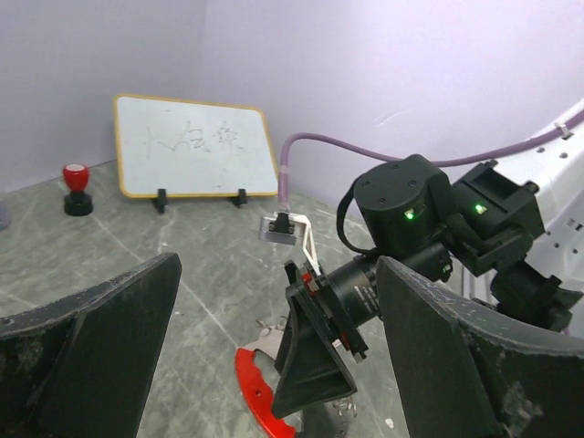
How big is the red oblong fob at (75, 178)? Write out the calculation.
Actual size ≈ 4.1 cm
Edge pixels: (75, 163), (75, 191)
Apparent size = 191 − 163 = 28 px
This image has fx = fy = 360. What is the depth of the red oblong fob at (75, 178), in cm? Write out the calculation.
Distance = focal length × actual size / apparent size = 360 × 4.1 / 28 = 52.7 cm
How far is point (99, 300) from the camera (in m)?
0.093
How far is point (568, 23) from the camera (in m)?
0.562
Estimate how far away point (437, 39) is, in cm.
64.0
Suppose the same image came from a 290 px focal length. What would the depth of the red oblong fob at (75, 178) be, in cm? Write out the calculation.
Distance = focal length × actual size / apparent size = 290 × 4.1 / 28 = 42.5 cm
